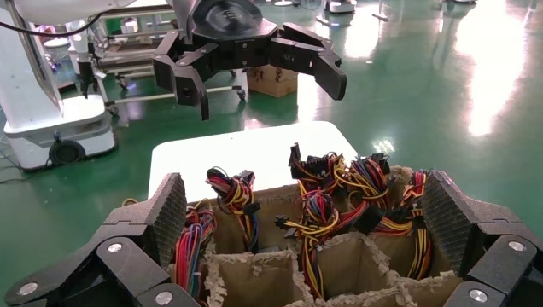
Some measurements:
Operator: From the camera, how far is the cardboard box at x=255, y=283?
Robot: 1.4 feet
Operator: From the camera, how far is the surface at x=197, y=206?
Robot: 1.5 feet
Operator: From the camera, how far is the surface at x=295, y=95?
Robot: 11.0 feet
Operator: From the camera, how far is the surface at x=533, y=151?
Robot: 8.0 feet
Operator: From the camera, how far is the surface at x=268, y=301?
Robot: 1.4 feet
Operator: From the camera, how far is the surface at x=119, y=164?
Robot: 8.2 feet
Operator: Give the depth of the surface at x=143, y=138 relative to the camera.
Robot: 9.2 feet
